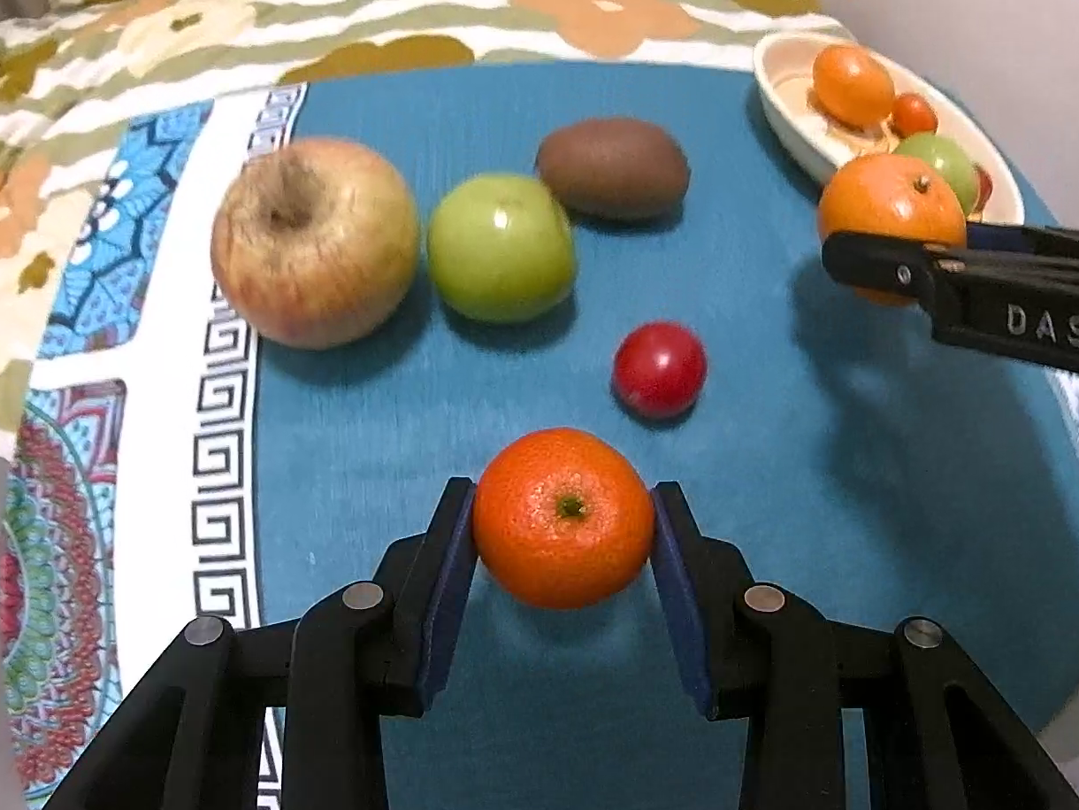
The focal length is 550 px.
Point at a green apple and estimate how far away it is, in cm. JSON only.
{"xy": [497, 235], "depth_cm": 16.4}
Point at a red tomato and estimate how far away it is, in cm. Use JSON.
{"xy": [659, 367], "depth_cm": 17.1}
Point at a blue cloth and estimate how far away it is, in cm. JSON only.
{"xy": [890, 475], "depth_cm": 18.5}
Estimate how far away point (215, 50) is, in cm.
60.2
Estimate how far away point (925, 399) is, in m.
0.20
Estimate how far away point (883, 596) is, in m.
0.16
